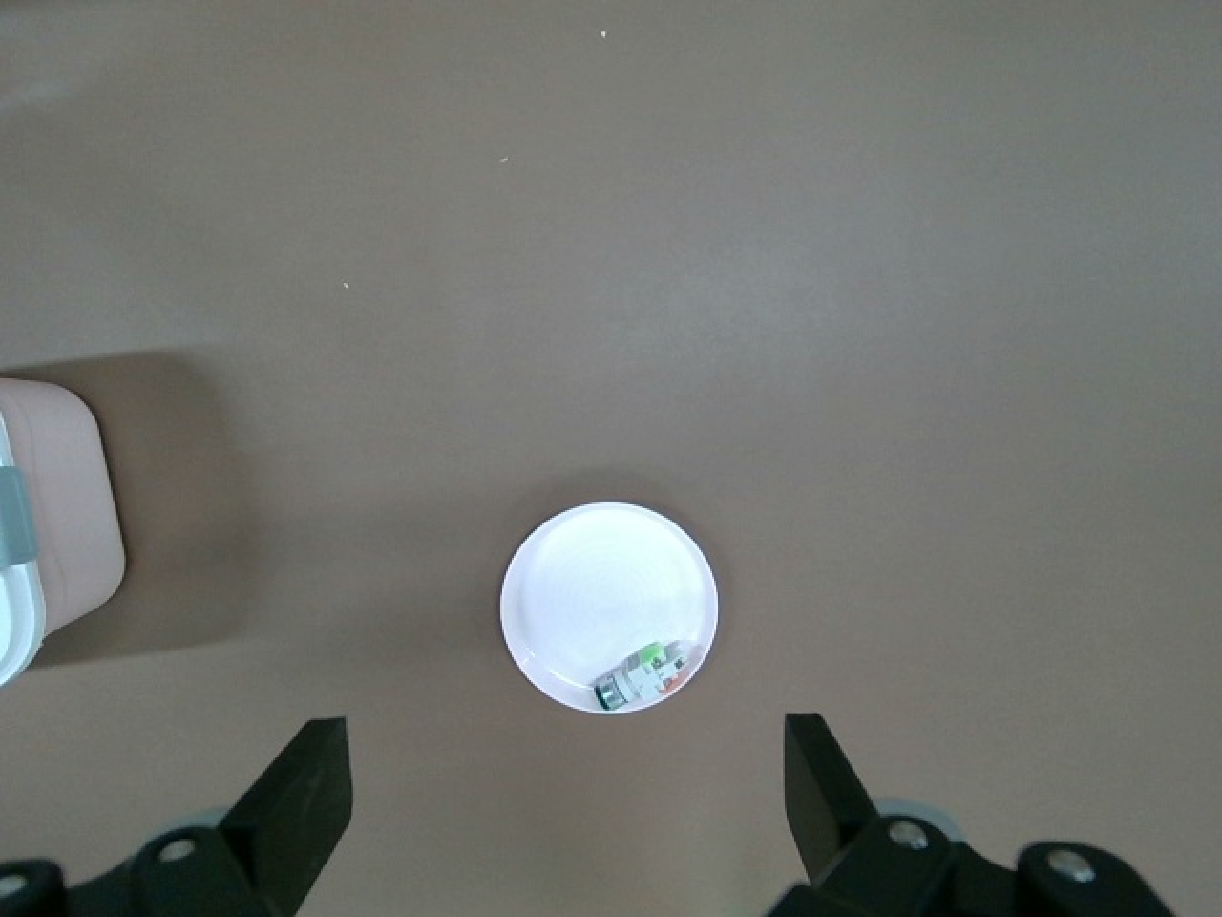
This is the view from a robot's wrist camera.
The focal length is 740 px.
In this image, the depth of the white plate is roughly 63.7 cm.
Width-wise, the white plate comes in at 18.6 cm.
